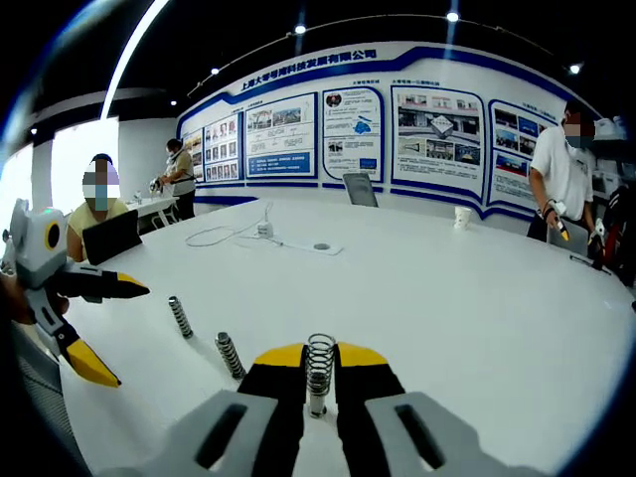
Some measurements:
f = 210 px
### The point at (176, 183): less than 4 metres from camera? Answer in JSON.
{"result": true}

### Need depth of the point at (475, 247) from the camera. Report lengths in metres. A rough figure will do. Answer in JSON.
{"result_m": 0.50}

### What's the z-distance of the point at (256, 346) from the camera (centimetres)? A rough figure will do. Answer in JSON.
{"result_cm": 21}

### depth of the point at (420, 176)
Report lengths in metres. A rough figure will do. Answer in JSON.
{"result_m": 1.80}

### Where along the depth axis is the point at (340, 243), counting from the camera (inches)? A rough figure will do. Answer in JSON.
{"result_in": 21}

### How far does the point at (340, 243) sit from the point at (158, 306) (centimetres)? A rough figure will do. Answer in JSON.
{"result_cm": 43}

